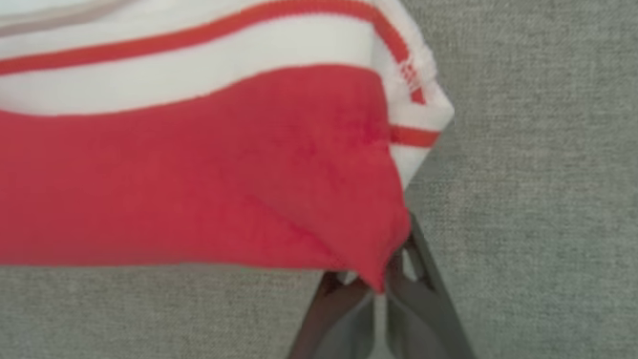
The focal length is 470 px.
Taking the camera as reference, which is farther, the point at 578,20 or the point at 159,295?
the point at 159,295

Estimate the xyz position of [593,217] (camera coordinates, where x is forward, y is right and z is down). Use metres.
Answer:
(0.122, 0.074, 0.010)

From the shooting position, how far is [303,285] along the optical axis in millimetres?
143

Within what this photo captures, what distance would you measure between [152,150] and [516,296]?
0.357ft

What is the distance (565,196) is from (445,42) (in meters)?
0.053

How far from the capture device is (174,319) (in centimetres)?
15.4

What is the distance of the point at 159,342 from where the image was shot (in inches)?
6.18

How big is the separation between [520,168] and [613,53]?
0.039 meters

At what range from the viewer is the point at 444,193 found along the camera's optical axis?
0.427ft

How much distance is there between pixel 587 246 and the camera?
4.82 inches

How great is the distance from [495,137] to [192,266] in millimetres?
98

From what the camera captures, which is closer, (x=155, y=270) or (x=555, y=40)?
(x=555, y=40)

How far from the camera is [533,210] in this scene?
0.410ft

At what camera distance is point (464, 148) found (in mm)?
128

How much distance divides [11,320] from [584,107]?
19.6 cm

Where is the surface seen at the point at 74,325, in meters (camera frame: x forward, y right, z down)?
(0.164, -0.081, 0.049)

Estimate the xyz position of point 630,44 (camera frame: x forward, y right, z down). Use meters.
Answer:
(0.117, 0.082, -0.036)

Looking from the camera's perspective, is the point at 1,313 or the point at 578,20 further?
the point at 1,313

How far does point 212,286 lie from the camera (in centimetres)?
14.9

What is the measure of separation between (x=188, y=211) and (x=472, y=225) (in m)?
0.078

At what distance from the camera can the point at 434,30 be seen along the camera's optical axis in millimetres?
129
